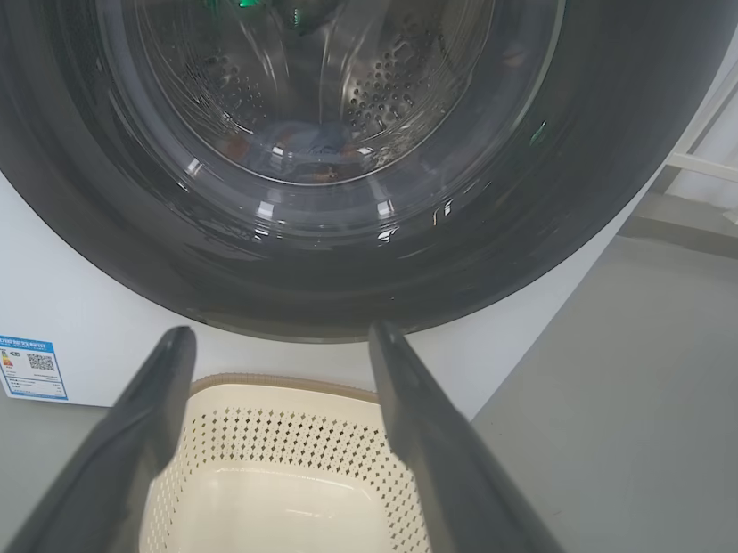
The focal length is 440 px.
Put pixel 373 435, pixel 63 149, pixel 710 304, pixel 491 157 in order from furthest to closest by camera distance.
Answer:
pixel 710 304, pixel 373 435, pixel 491 157, pixel 63 149

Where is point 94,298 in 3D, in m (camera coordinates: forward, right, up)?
(0.373, -0.254, -0.022)

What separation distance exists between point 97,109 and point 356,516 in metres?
0.500

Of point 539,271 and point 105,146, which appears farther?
point 539,271

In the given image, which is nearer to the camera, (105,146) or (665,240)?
(105,146)

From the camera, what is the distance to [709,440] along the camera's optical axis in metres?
0.764

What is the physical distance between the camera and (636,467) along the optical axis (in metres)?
0.680

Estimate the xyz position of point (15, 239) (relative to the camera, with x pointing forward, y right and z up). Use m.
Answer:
(0.320, -0.294, 0.030)

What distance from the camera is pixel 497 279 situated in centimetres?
36.8

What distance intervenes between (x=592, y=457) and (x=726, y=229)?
0.950 meters

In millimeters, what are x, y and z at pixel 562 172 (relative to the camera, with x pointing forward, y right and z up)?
(324, 132, 73)

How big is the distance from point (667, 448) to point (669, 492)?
0.083m

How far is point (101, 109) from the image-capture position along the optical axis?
26.6 cm

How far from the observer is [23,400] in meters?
0.471

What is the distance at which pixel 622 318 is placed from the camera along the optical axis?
973 millimetres

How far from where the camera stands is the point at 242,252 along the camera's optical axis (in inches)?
13.56

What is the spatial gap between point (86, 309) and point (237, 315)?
0.508 ft

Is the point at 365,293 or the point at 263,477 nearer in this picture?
the point at 365,293

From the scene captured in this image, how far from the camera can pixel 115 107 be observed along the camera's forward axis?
27.7 centimetres

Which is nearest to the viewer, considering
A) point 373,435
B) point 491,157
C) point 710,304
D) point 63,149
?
point 63,149

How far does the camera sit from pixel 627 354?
88.1cm

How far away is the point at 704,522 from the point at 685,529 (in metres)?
0.038

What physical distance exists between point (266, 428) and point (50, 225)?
318 millimetres
